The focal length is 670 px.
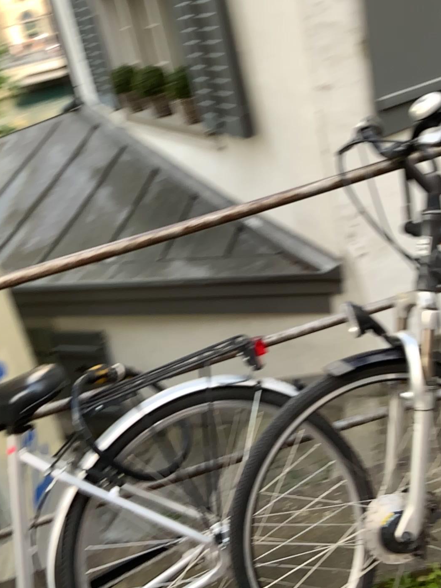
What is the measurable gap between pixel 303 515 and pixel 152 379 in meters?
0.51

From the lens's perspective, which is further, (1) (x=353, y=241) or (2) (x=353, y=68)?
(1) (x=353, y=241)

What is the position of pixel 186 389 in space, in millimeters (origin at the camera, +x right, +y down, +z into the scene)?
(-72, 203, 1459)

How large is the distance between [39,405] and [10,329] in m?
2.52

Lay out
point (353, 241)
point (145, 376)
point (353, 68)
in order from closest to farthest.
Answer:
point (145, 376)
point (353, 68)
point (353, 241)

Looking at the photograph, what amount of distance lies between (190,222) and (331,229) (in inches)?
127

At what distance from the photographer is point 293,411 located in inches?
56.0

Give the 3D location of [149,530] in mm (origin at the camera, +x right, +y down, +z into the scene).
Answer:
(-150, 500, 1462)

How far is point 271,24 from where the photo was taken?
162 inches

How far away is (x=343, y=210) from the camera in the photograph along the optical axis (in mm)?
4274

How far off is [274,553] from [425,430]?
567 mm

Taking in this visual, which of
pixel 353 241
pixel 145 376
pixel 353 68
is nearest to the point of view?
pixel 145 376

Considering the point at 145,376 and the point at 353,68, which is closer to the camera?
the point at 145,376

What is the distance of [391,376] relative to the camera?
4.54 ft

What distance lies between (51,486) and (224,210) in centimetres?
68

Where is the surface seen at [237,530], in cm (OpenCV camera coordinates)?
(3, 47, 138)

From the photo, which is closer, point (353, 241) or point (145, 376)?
point (145, 376)

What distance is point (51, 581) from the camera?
4.76 feet

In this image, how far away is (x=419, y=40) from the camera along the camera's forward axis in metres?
4.10

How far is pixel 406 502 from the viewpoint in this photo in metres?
1.38

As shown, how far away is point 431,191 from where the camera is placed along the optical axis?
1320mm

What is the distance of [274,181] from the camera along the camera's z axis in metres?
4.90

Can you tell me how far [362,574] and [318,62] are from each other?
3.18 m
